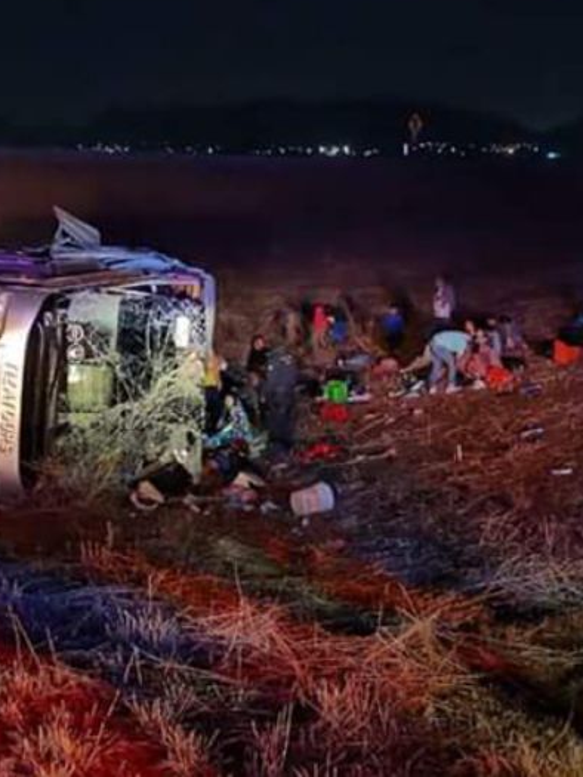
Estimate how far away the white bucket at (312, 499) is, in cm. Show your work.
Endpoints: (289, 499), (336, 499)
True size ~ 38.5 cm
Size in pixels = 336 - 289 = 47 px
Focal length ~ 1320 px
Distance = focal length * true size / size in pixels = 1320 * 38.5 / 47 = 1081.3 cm
